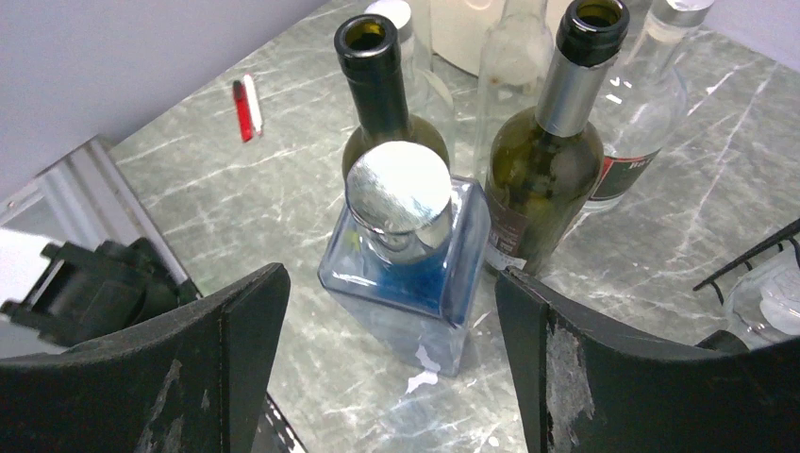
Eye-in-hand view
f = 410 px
does the gripper need to shift left to line up with the wine bottle at <545, 159>
Answer: No.
Lateral offset, tool tip to the blue bottle at <404, 254>?
Answer: 0.005 meters to the right.
how much further forward from the fingertips to the wine bottle at <545, 159>
Answer: 0.109 meters.
